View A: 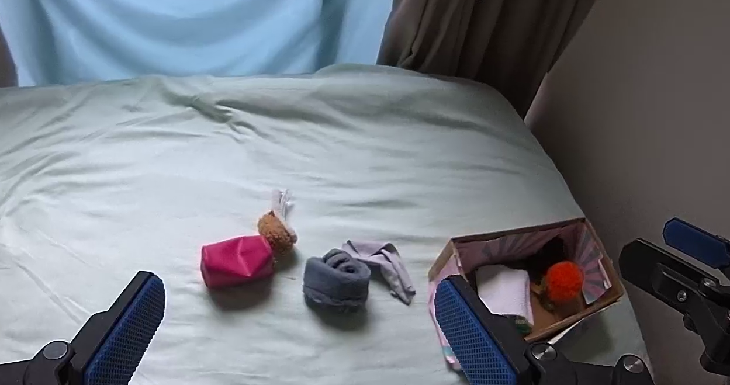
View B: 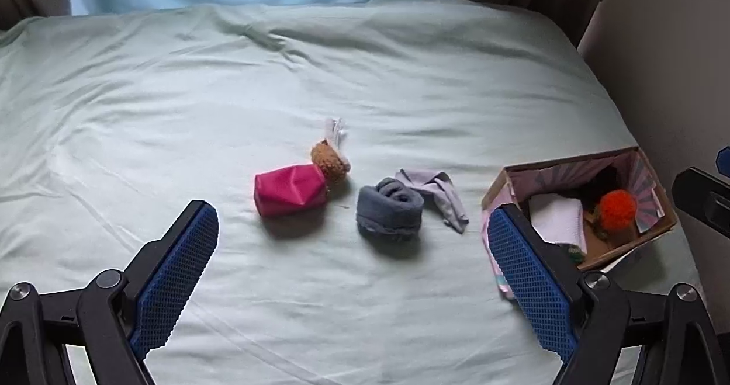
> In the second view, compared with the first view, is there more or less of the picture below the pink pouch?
more
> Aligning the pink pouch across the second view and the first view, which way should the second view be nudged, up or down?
down
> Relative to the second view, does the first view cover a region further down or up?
up
